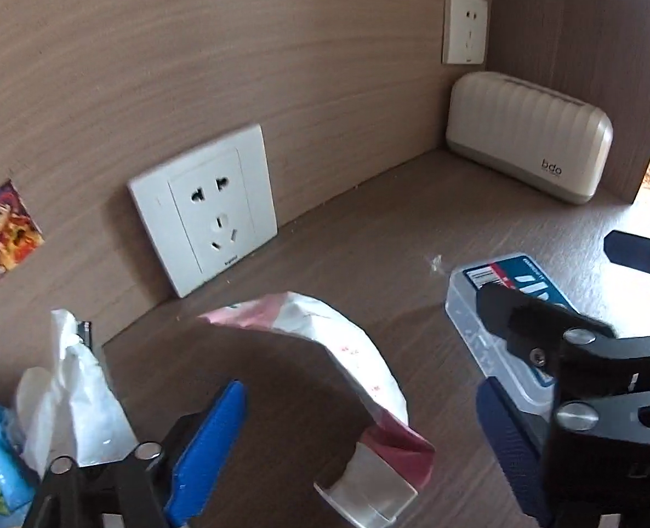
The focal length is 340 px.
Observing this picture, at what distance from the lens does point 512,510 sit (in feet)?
0.315

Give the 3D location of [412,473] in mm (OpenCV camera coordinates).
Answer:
(28, 68, 93)

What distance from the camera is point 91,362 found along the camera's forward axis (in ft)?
0.359

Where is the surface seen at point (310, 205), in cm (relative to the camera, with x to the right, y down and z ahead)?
(-1.2, -4.6, 26.4)

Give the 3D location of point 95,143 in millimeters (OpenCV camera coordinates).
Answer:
(-116, -63, 133)

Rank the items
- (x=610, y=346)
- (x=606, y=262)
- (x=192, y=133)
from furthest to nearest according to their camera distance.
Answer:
(x=606, y=262) → (x=192, y=133) → (x=610, y=346)

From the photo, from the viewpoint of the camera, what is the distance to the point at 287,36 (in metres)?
0.175

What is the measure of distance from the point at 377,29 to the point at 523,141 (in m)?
0.170

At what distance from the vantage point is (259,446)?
13.4 centimetres

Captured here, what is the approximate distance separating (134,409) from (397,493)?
140mm

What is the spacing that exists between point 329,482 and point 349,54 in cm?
26.2

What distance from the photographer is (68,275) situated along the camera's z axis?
14.9cm

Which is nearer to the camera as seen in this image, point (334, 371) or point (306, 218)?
point (334, 371)

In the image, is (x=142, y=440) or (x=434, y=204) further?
(x=434, y=204)

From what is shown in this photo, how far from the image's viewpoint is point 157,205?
16.6 cm

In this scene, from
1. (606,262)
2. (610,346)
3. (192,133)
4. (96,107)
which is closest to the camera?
(610,346)

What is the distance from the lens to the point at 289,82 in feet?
0.639

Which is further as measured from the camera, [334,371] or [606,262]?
[606,262]

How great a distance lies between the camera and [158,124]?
153 millimetres

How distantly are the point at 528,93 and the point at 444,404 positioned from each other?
0.294 meters

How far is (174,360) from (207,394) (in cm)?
3.3

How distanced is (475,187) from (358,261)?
0.151 m

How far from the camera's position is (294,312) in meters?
0.142
